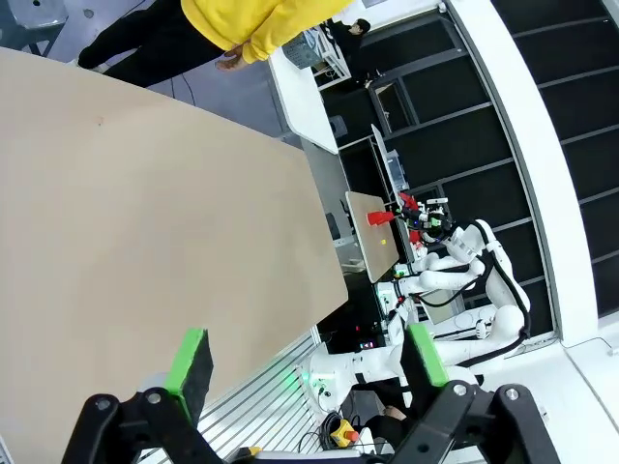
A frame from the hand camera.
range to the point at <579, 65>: 3.10 metres
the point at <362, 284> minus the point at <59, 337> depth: 1.94 metres
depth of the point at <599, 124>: 3.13 metres
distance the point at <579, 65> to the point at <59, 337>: 5.22 metres
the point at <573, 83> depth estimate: 3.20 metres
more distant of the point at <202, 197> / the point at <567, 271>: the point at <567, 271>
